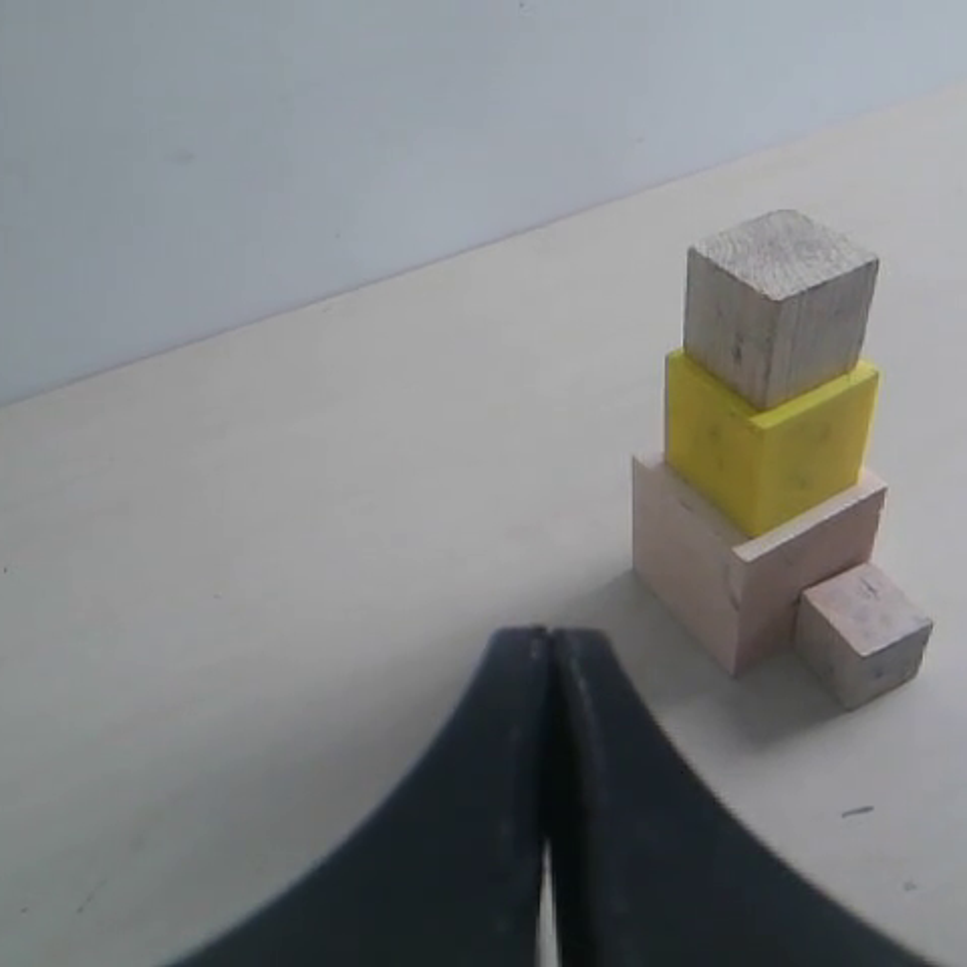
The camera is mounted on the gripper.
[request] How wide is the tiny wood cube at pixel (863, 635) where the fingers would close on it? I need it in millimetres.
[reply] 48 millimeters
